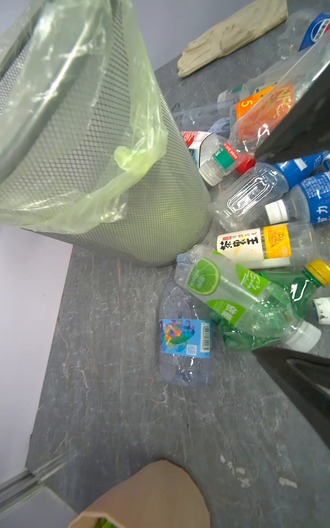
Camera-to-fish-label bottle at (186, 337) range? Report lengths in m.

0.256m

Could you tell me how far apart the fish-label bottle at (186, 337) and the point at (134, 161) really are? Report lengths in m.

0.221m

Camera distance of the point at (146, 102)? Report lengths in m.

0.152m

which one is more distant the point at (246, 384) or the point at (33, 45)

the point at (246, 384)

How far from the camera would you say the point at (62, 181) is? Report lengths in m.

0.143m

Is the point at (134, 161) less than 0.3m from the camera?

yes

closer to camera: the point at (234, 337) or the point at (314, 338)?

the point at (314, 338)

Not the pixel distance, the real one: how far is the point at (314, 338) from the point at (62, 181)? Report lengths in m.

0.260m

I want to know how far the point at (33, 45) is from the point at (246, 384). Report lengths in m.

0.371m

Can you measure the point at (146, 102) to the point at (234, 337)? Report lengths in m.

0.267m

